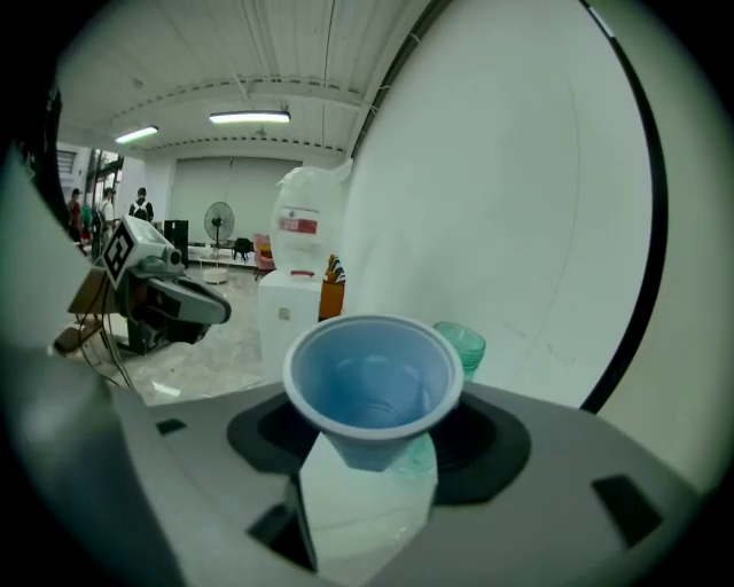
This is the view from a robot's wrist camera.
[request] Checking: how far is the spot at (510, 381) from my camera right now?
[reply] 199 millimeters
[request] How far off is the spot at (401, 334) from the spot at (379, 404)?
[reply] 50 millimeters
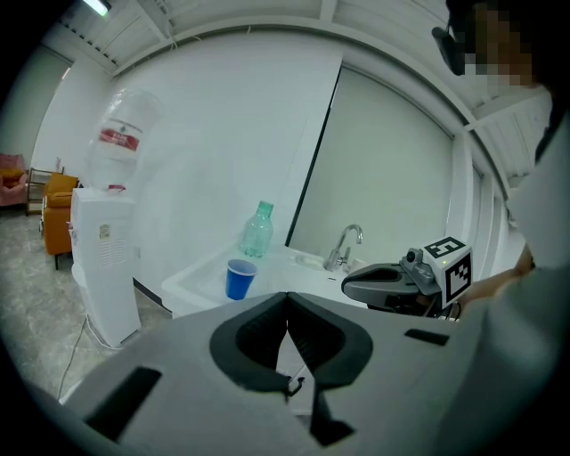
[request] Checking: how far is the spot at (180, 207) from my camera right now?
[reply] 707 millimeters
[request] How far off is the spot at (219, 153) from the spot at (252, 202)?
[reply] 363 millimeters
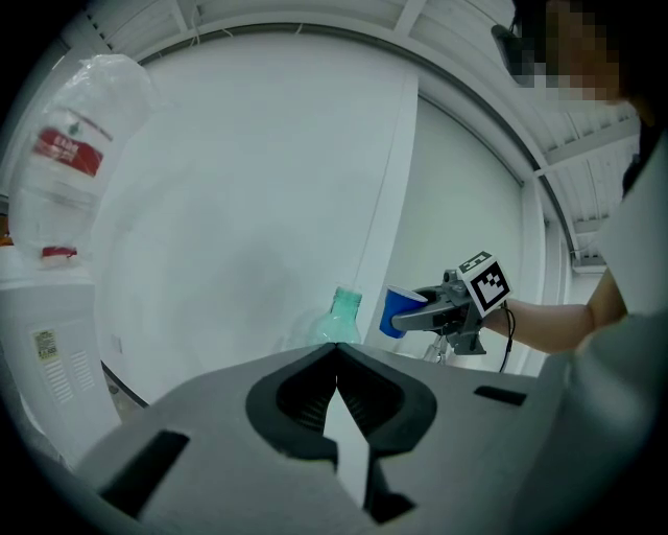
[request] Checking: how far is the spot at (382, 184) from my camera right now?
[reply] 508 millimeters
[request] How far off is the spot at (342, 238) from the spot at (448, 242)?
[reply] 621 millimeters
